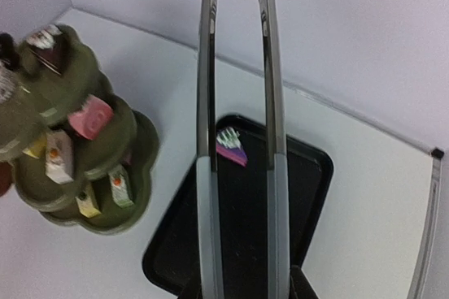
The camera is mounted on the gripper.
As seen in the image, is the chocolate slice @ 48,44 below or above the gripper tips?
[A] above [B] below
A

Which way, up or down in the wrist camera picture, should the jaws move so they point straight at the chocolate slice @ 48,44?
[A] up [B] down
A

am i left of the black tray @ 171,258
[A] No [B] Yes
A

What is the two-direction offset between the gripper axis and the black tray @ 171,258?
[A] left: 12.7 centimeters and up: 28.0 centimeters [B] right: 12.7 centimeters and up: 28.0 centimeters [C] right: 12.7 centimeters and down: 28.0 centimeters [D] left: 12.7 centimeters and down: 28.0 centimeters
D

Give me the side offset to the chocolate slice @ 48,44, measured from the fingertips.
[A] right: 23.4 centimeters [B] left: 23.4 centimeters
B

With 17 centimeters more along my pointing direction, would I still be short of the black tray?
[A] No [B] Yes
B

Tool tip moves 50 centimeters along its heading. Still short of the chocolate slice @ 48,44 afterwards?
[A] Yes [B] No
B

